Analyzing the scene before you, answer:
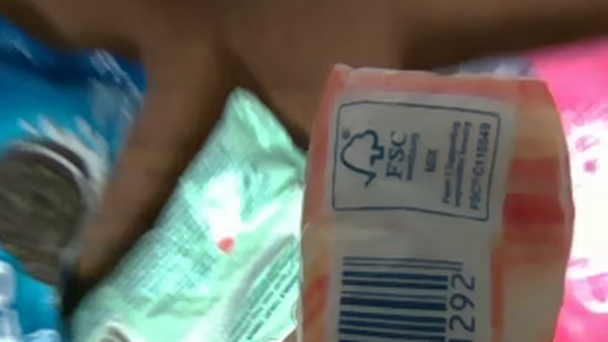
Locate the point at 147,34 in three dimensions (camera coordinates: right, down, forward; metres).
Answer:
(-0.058, -0.051, 0.257)

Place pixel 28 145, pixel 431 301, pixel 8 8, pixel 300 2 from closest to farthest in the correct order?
pixel 431 301, pixel 28 145, pixel 8 8, pixel 300 2

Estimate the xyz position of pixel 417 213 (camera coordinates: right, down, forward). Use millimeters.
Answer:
(12, 4, 63)

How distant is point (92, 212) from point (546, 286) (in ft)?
0.613

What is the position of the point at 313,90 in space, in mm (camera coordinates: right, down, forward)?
(5, -33, 269)

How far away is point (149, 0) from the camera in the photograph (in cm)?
25.9

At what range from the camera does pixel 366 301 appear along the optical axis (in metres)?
0.063

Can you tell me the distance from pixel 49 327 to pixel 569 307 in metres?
0.178

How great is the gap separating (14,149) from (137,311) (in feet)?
0.208

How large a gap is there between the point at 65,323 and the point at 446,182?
0.615 feet

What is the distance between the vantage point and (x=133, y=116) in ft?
0.784

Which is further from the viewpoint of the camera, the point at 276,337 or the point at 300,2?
the point at 300,2

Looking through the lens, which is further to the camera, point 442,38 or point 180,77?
point 442,38

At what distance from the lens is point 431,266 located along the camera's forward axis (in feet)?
0.201

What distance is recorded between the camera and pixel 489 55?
28.6 cm

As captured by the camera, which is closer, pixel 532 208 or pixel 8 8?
pixel 532 208

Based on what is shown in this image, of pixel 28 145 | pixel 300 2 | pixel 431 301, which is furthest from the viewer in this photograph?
pixel 300 2

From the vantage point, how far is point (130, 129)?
0.829 ft

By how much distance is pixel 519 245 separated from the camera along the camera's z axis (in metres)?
0.062

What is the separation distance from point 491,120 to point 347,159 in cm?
1.6

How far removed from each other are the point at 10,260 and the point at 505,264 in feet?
0.612

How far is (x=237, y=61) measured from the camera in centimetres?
26.3

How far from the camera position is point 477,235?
61mm
